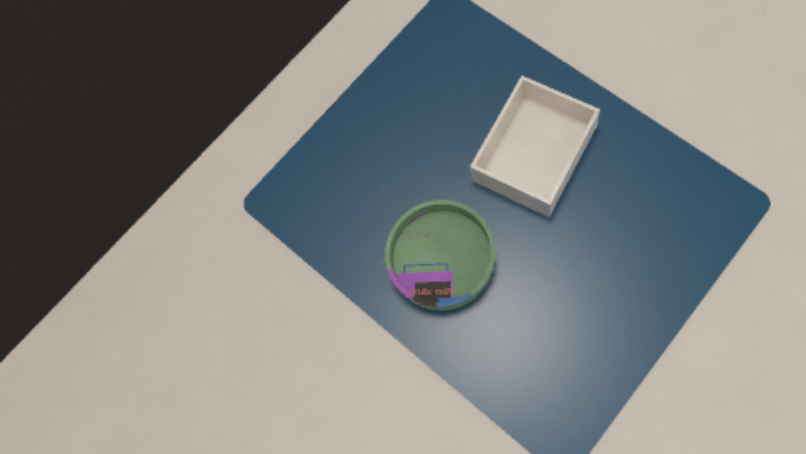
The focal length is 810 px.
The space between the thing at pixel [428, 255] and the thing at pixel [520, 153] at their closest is 2.4 cm.
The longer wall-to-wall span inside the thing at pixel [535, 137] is 7.6 cm.
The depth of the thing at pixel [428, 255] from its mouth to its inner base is 1.3 cm.
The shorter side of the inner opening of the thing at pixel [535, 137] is 5.8 cm.
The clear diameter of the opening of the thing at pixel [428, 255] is 7.1 cm.
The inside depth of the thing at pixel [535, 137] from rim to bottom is 2.5 cm.
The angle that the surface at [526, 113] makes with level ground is 1 degree.
